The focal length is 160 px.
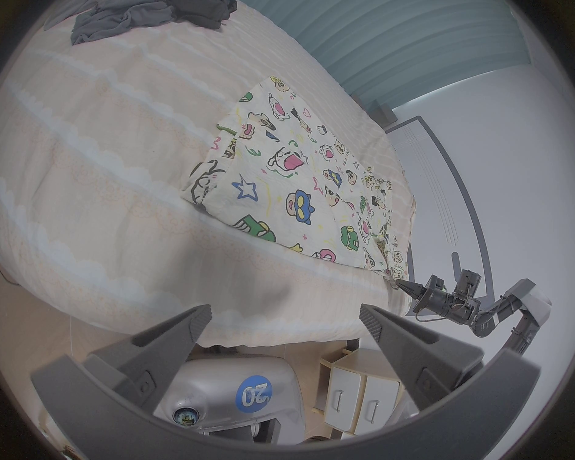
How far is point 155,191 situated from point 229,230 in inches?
2.72

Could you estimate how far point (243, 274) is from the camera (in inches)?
5.40

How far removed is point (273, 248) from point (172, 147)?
13.8cm

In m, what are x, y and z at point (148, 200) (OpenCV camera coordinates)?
(-0.103, -0.022, 0.092)

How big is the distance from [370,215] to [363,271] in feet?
0.635

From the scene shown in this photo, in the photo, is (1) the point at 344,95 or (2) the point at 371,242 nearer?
(2) the point at 371,242

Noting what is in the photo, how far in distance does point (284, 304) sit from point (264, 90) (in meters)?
0.321

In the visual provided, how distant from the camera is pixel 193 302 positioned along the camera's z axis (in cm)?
10.5

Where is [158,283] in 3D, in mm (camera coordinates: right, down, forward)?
(-92, 39, 90)

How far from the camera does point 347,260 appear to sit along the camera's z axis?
9.63 inches

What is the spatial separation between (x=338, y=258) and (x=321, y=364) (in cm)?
89.8

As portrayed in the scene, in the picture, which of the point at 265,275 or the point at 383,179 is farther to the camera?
the point at 383,179

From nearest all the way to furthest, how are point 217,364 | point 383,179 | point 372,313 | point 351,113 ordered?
point 372,313
point 217,364
point 383,179
point 351,113

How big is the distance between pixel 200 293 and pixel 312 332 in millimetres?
158

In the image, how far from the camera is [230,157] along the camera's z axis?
0.405ft

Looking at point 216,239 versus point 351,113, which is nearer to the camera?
point 216,239

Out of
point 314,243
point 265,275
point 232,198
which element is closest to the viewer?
point 232,198

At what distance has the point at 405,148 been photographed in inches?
38.72

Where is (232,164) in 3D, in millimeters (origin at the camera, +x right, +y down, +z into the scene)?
(-46, -54, 122)

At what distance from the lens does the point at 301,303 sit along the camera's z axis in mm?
179

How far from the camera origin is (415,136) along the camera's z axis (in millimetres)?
950

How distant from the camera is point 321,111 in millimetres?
381

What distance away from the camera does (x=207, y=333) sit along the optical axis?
114 mm
